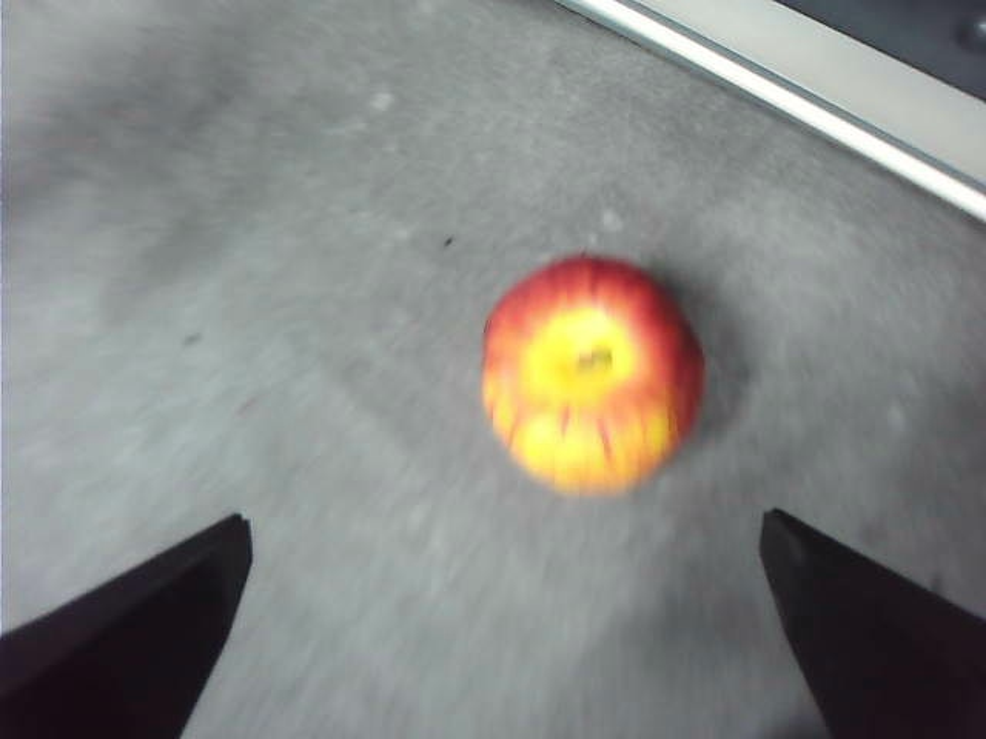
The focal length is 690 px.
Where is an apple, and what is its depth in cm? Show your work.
Pixel: (593, 365)
Edges: (522, 280), (656, 467)
Apparent span = sqrt((656 - 522)^2 + (467 - 280)^2) = 230 px
Actual span: about 7.1 cm
Distance = focal length * actual span / apparent span = 690 * 7.1 / 230 = 21.3 cm
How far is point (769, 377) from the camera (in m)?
0.254
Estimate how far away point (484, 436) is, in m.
0.271
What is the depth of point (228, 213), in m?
0.326
